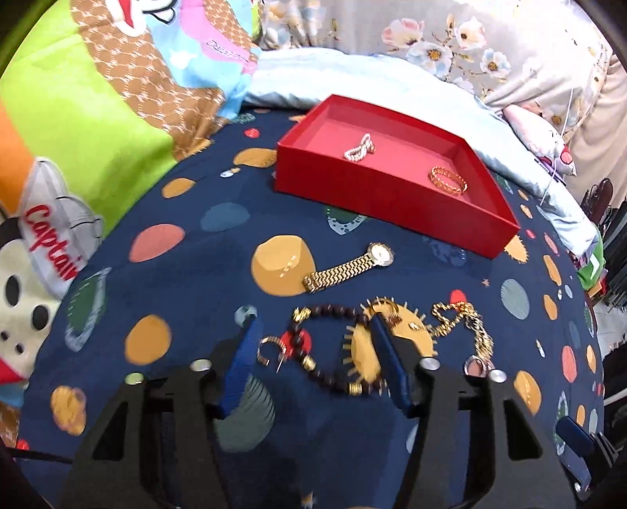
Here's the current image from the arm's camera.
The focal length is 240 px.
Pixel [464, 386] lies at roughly 6 cm from the camera.
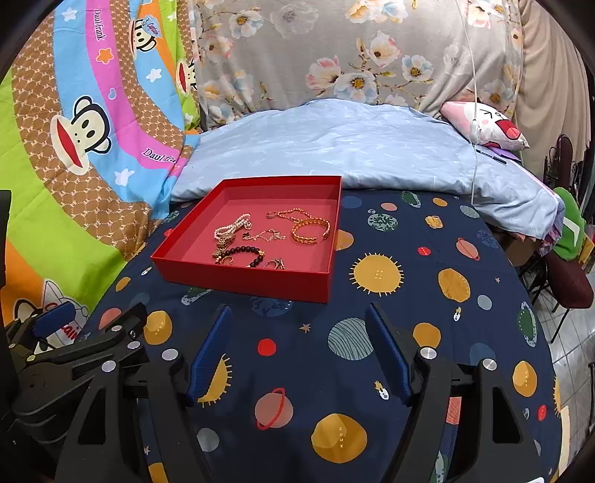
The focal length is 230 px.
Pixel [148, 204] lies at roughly 41 cm from the camera.
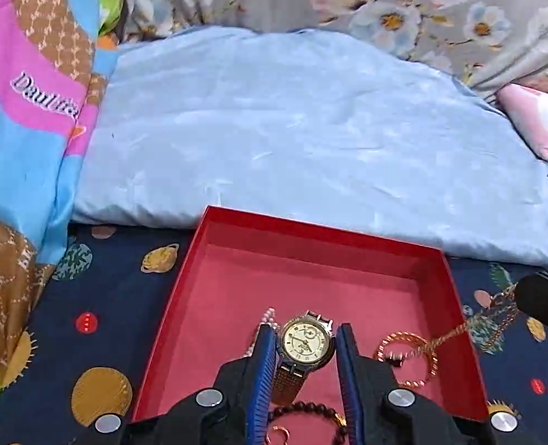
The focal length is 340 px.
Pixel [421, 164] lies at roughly 50 cm from the camera.
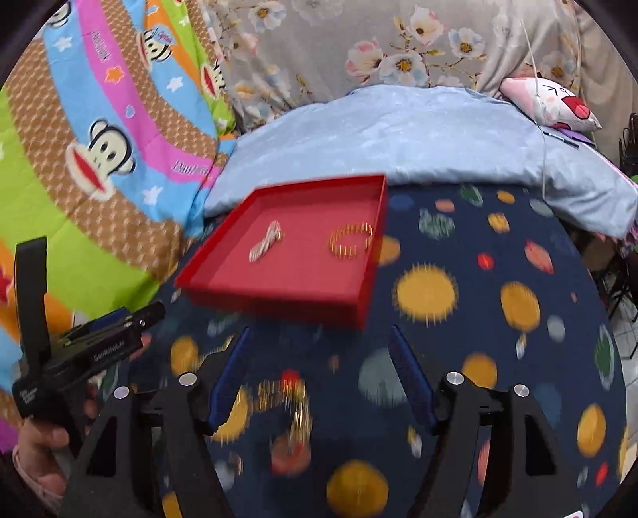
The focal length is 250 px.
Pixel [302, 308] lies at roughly 22 cm from the camera.
